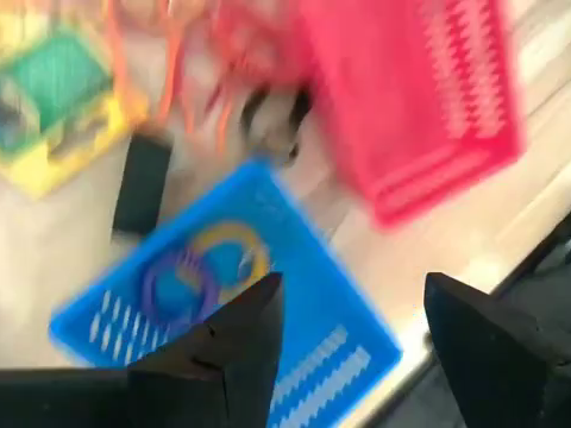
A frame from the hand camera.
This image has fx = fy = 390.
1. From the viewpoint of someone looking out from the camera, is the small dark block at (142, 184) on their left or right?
left
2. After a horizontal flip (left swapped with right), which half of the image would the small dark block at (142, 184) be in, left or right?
right
